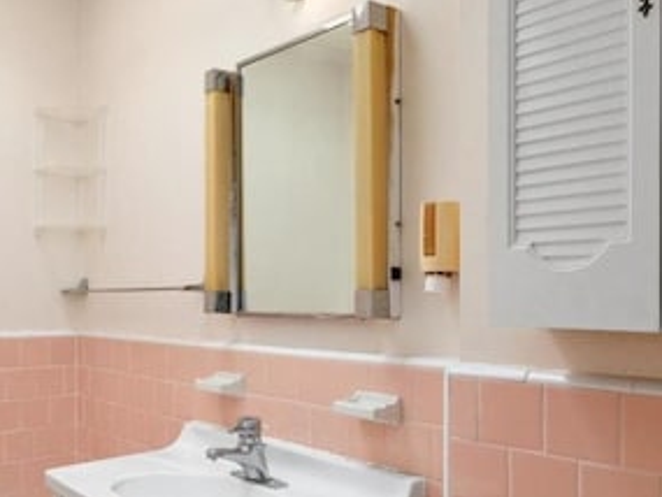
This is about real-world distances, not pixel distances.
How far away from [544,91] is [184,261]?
4.23 ft

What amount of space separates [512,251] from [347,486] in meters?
0.72

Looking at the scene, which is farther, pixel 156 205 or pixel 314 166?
pixel 156 205

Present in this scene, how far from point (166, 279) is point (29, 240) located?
676 millimetres

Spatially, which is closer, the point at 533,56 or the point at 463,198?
the point at 533,56

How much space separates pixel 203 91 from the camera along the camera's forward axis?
2.14 metres

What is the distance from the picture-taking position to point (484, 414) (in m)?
1.40

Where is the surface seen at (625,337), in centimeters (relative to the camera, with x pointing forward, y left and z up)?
(127, -47, -16)

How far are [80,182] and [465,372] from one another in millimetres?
1830

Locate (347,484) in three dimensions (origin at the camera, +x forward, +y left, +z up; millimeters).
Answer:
(1607, -32, -555)

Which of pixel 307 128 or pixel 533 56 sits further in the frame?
pixel 307 128

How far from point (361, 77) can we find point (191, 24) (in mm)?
831

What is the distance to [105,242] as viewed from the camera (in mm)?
2535

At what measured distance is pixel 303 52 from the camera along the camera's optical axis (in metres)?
1.87

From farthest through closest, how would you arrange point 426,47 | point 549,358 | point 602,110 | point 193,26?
point 193,26
point 426,47
point 549,358
point 602,110

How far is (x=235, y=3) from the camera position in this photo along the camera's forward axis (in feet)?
6.80

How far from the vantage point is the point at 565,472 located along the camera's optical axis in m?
1.29

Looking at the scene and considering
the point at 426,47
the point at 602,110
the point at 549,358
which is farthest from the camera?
the point at 426,47

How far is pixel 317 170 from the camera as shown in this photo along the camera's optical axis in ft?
5.95

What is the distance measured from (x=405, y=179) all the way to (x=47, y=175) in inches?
62.3

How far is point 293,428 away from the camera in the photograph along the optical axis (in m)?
1.78

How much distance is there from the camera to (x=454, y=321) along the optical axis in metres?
1.52

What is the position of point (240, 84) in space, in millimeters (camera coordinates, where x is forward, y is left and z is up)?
(2017, 274, 469)
